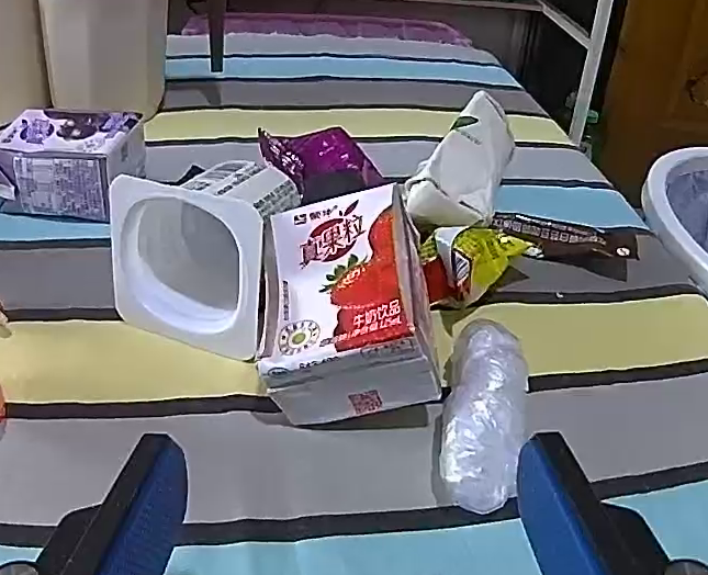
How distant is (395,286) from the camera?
20.8cm

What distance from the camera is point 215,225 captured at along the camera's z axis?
230mm

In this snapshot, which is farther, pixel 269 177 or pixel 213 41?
pixel 213 41

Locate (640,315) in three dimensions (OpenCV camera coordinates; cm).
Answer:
(13.2, 1.4, 29.3)

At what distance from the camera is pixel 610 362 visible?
264 millimetres

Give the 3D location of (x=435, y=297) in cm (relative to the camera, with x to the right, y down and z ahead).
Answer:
(3.2, 0.4, 26.4)

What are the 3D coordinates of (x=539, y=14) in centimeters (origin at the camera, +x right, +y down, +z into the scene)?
(40.9, -59.9, 136.3)

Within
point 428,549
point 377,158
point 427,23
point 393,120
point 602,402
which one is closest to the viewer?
point 428,549

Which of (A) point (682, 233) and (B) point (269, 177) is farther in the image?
(A) point (682, 233)

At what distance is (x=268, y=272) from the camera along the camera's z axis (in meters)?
0.23

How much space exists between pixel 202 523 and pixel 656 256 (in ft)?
0.87

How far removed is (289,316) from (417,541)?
82 millimetres

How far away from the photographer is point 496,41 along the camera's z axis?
1.48 m

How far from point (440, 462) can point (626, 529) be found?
116 millimetres

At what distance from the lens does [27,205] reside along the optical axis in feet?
1.01

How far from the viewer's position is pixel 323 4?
4.174ft

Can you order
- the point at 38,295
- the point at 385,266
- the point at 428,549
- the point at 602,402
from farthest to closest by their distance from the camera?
the point at 38,295 > the point at 602,402 > the point at 385,266 > the point at 428,549

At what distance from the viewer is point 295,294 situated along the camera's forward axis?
0.738 ft

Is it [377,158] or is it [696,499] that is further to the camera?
[377,158]

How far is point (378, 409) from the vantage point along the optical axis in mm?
220

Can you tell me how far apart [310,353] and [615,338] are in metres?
0.15

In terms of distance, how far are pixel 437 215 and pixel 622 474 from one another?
13.3cm

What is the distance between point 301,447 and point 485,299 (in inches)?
4.49
